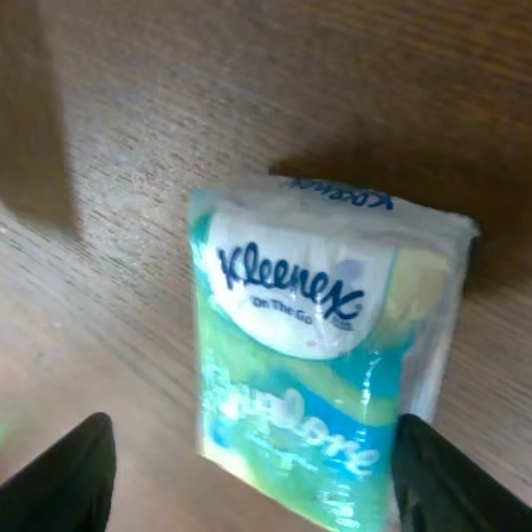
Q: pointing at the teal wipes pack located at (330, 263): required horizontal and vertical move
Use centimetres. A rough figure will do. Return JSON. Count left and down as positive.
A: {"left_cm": -1, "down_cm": -4}
